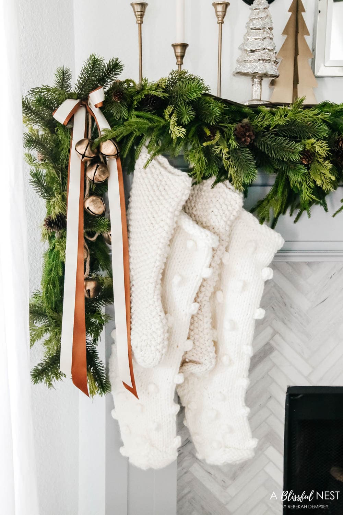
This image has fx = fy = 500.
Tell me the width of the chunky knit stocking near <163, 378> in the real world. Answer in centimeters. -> About 15 centimeters.
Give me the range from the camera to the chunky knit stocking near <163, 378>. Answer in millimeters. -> About 1095 millimeters.
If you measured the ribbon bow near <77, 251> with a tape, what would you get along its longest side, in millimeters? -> About 605 millimeters.
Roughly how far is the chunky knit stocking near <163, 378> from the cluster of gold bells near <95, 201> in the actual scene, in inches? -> About 16 inches.
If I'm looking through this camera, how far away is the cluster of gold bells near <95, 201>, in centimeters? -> About 104 centimeters.
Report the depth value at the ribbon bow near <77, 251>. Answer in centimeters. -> About 101 centimeters.
